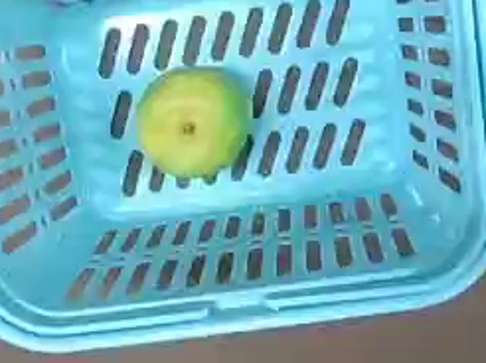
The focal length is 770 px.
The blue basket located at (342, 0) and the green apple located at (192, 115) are 14.7 cm apart.
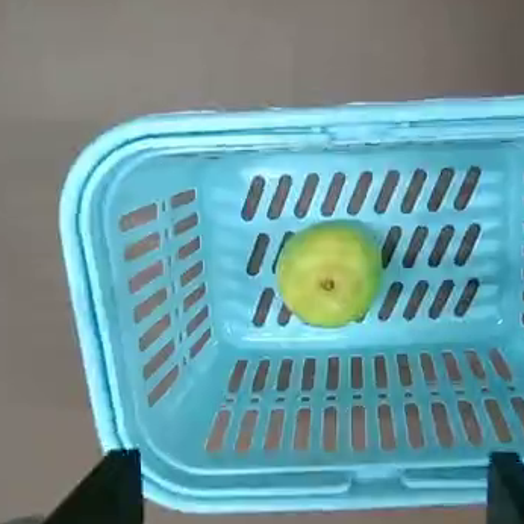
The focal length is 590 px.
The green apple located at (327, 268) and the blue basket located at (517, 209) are 16.7 cm apart.
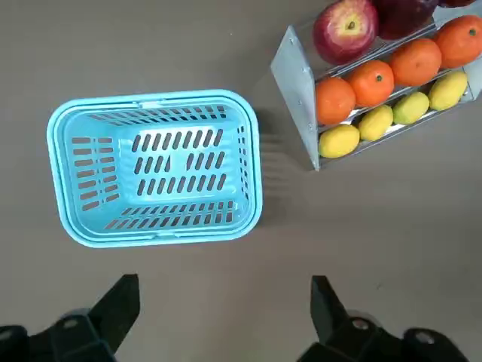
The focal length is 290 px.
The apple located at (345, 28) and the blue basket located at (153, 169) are 44.7 cm apart.
